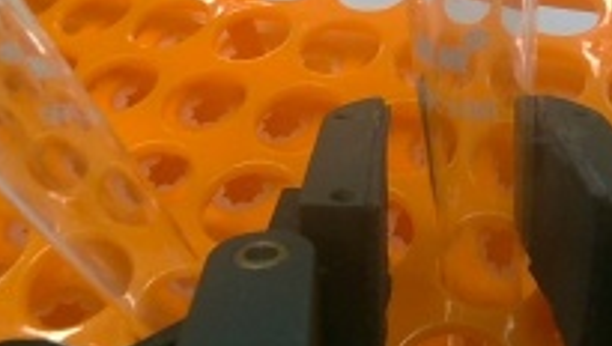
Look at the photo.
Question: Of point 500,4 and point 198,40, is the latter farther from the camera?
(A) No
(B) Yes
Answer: B

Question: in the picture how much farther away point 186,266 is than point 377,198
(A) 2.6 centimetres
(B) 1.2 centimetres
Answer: A

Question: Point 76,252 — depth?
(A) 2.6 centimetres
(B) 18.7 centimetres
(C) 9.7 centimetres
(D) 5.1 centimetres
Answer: C

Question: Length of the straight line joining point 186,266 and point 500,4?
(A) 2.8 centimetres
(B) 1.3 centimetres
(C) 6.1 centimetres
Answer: C

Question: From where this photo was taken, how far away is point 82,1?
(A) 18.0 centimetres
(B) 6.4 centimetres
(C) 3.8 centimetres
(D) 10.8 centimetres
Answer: A

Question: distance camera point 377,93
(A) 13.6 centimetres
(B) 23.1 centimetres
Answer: A

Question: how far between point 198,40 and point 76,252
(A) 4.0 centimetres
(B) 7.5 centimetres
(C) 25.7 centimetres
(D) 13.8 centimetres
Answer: B

